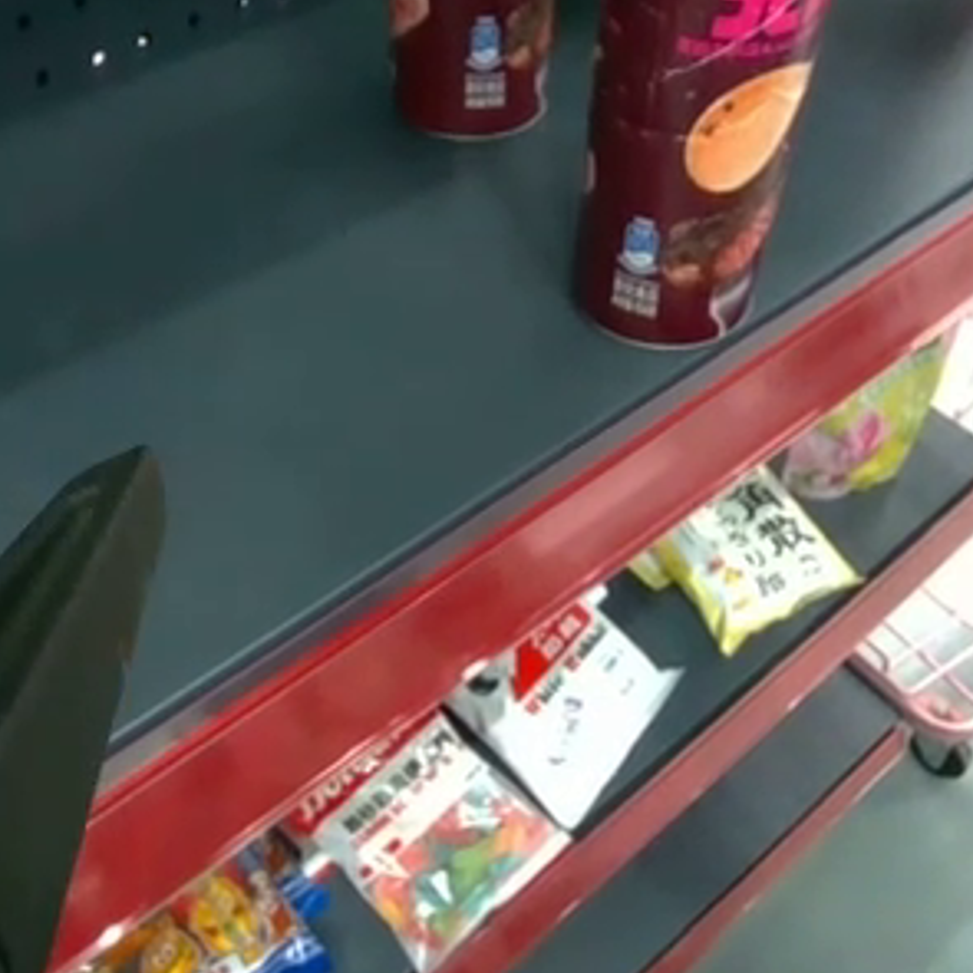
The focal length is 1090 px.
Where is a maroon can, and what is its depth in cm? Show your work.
Location: (460, 41)
Edge pixels: (394, 32), (552, 32)
Size in pixels = 552 - 394 = 158 px
Physical size ≈ 6.2 cm
Depth = focal length * physical size / size in pixels = 1090 * 6.2 / 158 = 42.8 cm
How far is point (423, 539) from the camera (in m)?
0.32
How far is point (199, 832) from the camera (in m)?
0.29
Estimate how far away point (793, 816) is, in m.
1.15
